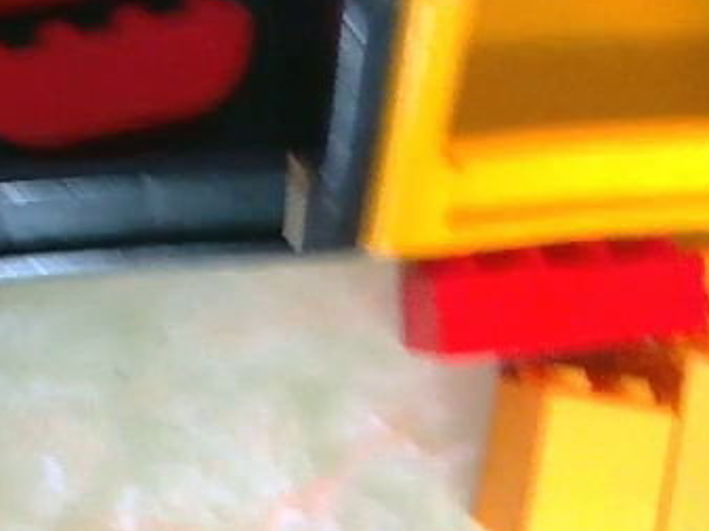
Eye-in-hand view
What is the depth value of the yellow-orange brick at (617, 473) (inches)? The depth is 7.5 in.
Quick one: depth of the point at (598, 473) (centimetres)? Roughly 19.0 cm from the viewpoint.
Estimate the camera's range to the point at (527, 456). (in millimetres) The point at (527, 456) sits about 192 mm away.
